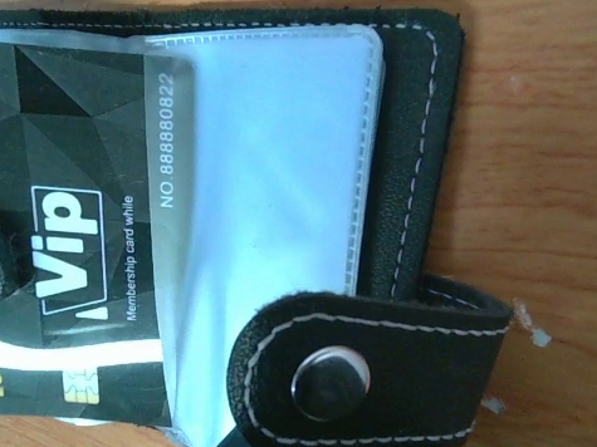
**Question:** the spot at pixel column 308, row 235 or the spot at pixel column 107, row 206 nearer to camera
**Answer:** Going with the spot at pixel column 308, row 235.

**Question:** Please report the distance between the lens and the spot at pixel column 343, row 86. Give it in metres. No need to be exact.
**Answer:** 0.08 m, roughly.

**Question:** What distance is the spot at pixel column 553, row 428 from the camera at? Give it in metres. No need to be exact.
**Answer:** 0.08 m.

